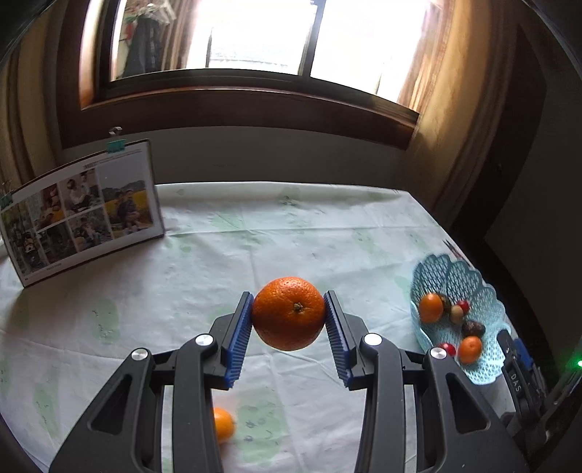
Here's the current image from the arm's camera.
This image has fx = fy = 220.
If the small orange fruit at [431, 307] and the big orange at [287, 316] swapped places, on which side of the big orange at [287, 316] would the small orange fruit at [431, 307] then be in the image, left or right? left
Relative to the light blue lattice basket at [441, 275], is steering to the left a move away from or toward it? away from
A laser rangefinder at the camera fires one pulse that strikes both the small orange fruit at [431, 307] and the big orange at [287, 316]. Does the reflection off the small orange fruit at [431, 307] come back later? yes
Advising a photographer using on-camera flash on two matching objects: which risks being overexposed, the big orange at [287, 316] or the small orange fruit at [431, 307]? the big orange
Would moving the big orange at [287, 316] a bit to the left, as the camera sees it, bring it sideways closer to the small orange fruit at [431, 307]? no
